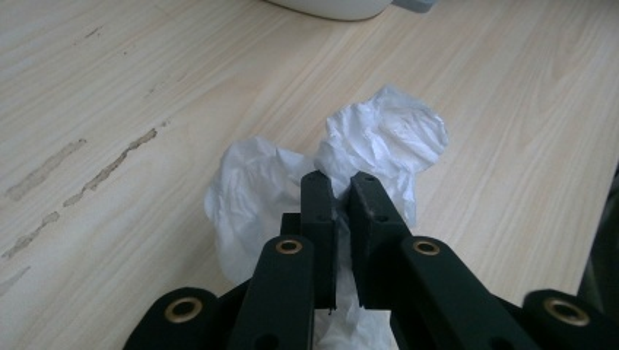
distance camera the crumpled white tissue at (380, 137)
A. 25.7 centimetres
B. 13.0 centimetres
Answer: B
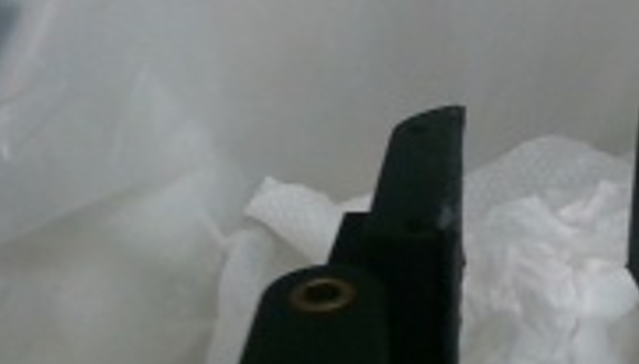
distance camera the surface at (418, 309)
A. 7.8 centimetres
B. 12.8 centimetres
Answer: A
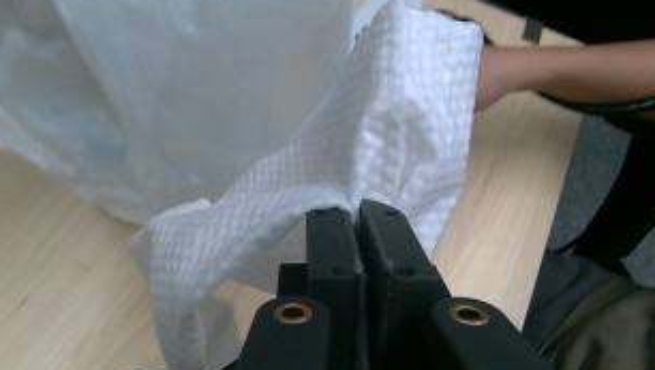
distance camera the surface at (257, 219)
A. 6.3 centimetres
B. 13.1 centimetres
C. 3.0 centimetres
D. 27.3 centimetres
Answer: B
